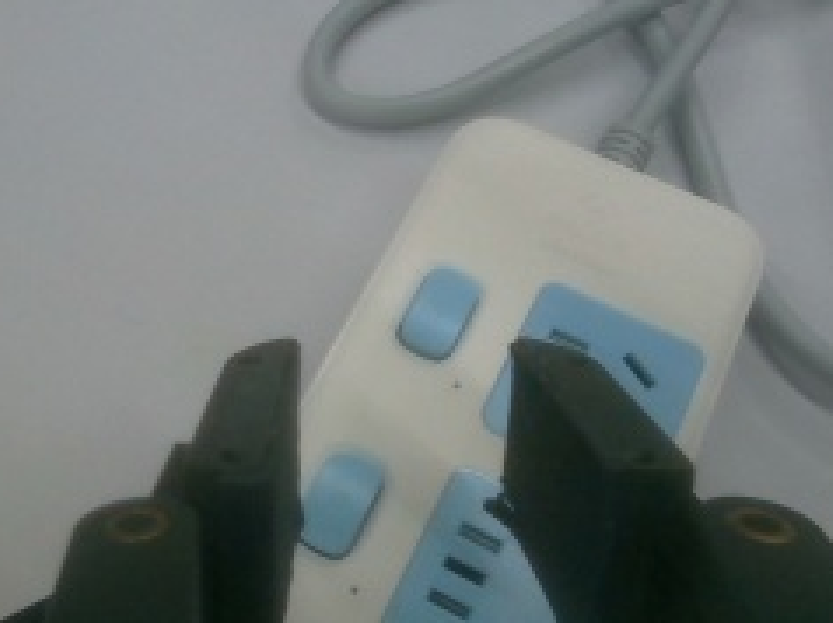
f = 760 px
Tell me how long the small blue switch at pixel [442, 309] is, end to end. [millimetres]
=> 19 millimetres
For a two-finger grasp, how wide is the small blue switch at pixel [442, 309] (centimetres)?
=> 1.1 centimetres
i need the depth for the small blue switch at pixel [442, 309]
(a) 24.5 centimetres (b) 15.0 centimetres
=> (b)
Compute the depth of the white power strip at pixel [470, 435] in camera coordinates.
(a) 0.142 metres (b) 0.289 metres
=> (a)
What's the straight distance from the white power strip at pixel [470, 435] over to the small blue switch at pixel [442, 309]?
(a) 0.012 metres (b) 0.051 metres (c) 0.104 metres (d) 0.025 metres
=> (d)
